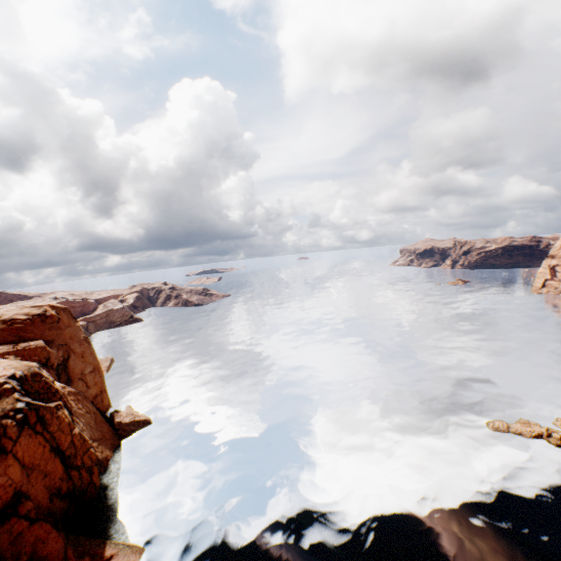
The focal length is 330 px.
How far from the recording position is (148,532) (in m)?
30.6

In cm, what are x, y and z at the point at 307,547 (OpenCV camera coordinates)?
(219, 2240, 2820)

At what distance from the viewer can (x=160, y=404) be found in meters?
55.6

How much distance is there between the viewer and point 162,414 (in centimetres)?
5243

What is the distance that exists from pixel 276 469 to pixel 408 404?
2242 centimetres

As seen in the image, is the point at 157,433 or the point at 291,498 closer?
the point at 291,498

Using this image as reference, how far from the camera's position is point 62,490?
30.9m

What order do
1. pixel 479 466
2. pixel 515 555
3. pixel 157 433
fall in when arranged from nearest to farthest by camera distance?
pixel 515 555 < pixel 479 466 < pixel 157 433

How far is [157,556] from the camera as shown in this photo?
28199 millimetres

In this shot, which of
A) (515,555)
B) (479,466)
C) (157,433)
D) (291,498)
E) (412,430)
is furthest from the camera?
(157,433)

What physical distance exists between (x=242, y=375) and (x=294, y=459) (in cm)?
2758

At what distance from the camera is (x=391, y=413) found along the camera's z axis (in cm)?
4731

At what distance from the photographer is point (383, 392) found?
53.3 m

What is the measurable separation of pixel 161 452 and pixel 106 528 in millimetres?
11657

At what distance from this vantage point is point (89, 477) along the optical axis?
113 feet

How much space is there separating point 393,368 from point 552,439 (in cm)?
2550

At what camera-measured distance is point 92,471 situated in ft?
115

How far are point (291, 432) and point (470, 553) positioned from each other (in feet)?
73.0

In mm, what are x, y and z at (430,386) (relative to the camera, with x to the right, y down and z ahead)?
(23775, 17011, 54091)

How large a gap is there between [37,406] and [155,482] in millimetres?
15758

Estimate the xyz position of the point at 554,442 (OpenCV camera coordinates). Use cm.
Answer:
(3003, 1793, 3820)

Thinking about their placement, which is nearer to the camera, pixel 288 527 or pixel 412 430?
pixel 288 527

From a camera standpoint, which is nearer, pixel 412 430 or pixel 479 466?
pixel 479 466
